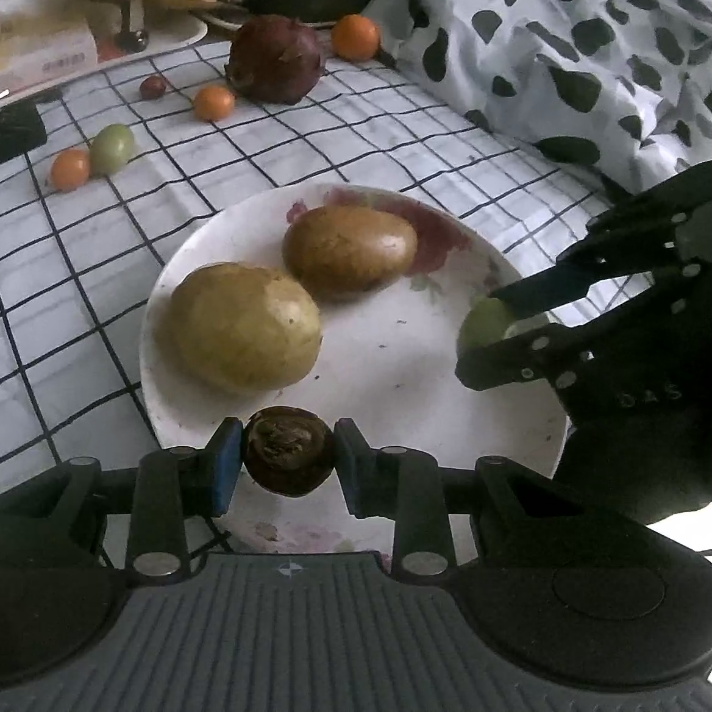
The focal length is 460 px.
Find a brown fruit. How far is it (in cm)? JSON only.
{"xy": [289, 456], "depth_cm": 13.8}
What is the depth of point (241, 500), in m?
0.16
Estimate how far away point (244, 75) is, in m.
0.31
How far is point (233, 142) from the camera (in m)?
0.31
